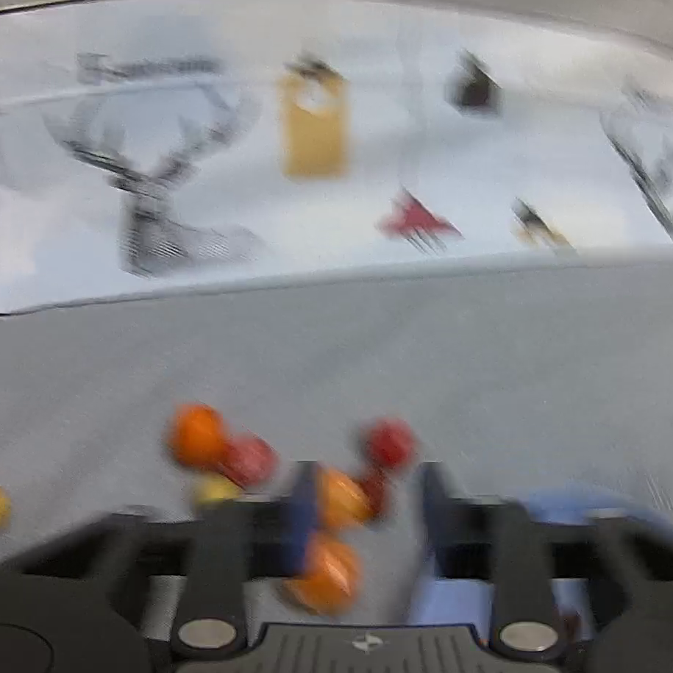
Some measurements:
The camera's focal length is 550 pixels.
[request] For the slowest grab of the orange at (x=197, y=440), should the gripper parked at the left or right edge of the picture be used?
[reply] Right
[request] Supposing the image were spun a quarter turn four times, would the orange at (x=197, y=440) lie to the left or right of the red fruit at (x=389, y=443)?
[reply] Left
